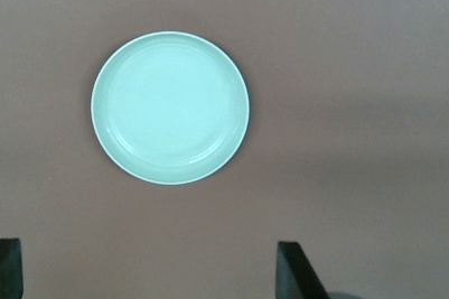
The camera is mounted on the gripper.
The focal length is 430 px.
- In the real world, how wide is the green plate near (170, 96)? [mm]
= 198
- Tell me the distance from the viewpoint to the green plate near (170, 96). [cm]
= 55.9
